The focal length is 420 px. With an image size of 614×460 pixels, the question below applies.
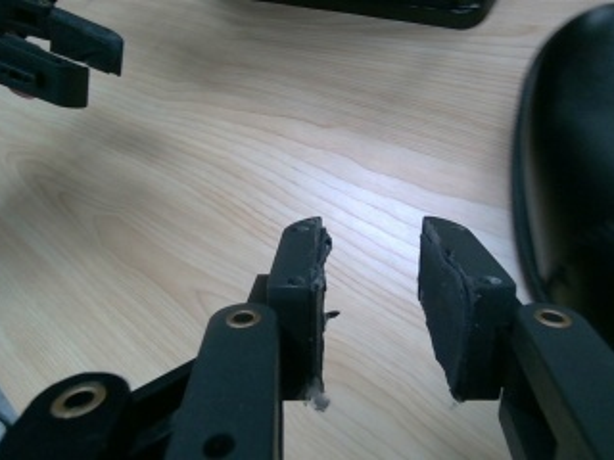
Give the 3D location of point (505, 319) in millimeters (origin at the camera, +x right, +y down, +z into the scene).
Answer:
(35, 16, 72)

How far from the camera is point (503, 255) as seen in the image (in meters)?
0.185

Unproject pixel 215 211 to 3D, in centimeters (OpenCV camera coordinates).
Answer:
(-5.8, -1.2, 27.5)

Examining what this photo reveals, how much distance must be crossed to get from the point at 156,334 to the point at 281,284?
0.206 meters

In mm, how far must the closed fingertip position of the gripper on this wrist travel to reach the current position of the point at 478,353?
43

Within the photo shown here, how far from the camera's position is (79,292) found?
0.991 ft

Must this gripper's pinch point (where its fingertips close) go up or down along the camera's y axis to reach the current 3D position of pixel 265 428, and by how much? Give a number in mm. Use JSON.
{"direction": "down", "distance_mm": 17}

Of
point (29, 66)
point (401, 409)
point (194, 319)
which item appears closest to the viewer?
point (401, 409)

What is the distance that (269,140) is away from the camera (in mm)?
279

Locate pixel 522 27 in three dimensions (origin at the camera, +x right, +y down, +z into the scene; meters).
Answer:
(0.123, -0.116, 0.228)

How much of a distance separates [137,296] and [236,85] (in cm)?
16.7

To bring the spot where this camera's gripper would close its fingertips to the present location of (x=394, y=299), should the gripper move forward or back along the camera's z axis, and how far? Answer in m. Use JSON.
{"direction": "forward", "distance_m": 0.088}

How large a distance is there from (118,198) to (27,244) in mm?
94

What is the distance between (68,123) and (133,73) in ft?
0.257

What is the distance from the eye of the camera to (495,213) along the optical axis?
0.636ft

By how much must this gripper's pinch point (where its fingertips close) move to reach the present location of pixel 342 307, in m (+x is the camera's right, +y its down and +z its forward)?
(0.001, 0.033, 0.099)

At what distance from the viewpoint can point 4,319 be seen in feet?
1.075

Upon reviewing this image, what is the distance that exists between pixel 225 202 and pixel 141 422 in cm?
21.8

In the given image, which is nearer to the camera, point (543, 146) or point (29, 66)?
point (543, 146)

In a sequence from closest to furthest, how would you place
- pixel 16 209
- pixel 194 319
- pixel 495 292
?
1. pixel 495 292
2. pixel 194 319
3. pixel 16 209

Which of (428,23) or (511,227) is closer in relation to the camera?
(511,227)

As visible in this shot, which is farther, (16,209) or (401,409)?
(16,209)

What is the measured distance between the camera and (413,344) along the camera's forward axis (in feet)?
0.616

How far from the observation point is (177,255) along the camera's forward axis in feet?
0.899

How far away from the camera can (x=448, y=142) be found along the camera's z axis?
220mm

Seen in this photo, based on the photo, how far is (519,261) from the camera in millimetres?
181

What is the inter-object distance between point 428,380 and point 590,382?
13.5cm
